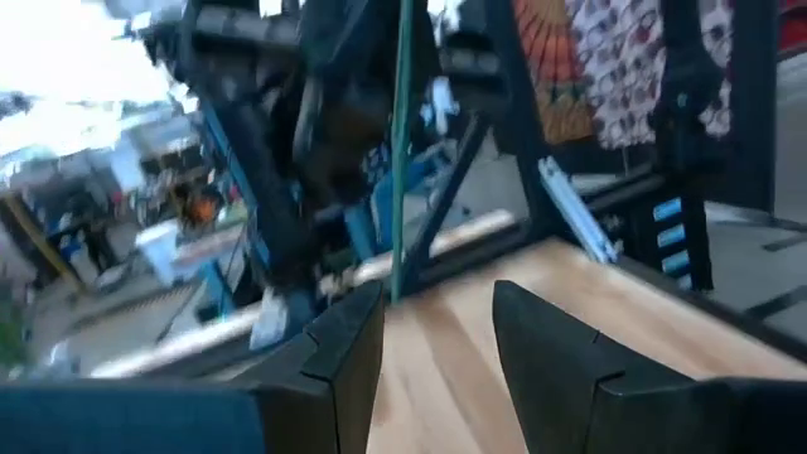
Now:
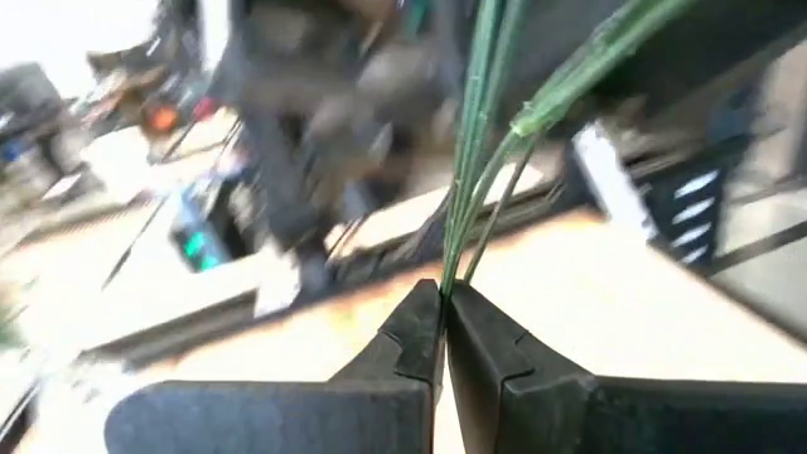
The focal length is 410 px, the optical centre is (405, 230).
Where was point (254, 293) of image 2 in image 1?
[249, 331]
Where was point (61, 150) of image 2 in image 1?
[115, 243]
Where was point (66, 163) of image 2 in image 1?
[120, 254]
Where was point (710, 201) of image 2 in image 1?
[682, 226]
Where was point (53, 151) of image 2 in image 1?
[109, 244]
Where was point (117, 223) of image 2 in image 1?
[156, 309]
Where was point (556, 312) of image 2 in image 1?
hidden
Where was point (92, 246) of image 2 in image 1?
[132, 331]
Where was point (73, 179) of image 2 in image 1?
[124, 267]
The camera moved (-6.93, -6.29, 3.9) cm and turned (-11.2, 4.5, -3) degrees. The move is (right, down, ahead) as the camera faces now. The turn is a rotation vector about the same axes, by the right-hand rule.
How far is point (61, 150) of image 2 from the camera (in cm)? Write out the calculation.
Match in image 1: (115, 243)
Lens distortion: small
Corrected for the turn = (115, 243) rotated by (11.2, -4.5, 3) degrees = (60, 143)
Parallax in y = 143 − 150 = -7 px, too small to triangulate
Depth ≈ 395.5 cm
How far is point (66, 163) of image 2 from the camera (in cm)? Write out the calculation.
Match in image 1: (120, 254)
Lens distortion: small
Corrected for the turn = (120, 254) rotated by (11.2, -4.5, 3) degrees = (67, 155)
Parallax in y = 155 − 163 = -8 px, too small to triangulate
Depth ≈ 401.6 cm
